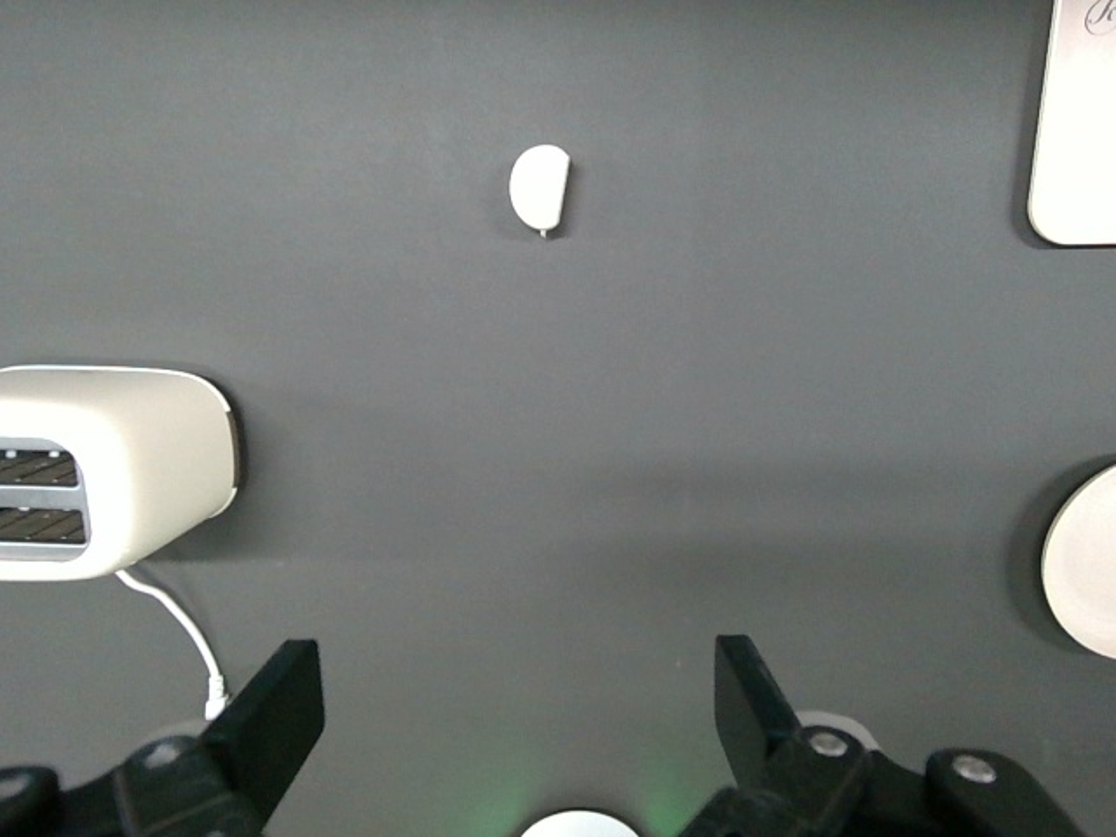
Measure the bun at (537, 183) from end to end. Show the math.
Real size ≈ 6.5 cm
Endpoints: (531, 227), (544, 144)
Size in the image = √((544 − 531)² + (227 − 144)²) = 84 px
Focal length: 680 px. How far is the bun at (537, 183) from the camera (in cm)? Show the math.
Distance from the camera = focal length × real size / size in the image = 680 × 6.5 / 84 = 52.6 cm
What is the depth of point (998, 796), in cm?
9.1
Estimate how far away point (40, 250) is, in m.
0.58
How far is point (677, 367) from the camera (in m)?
0.58
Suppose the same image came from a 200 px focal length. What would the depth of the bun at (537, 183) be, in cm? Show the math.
Distance from the camera = focal length × real size / size in the image = 200 × 6.5 / 84 = 15.5 cm
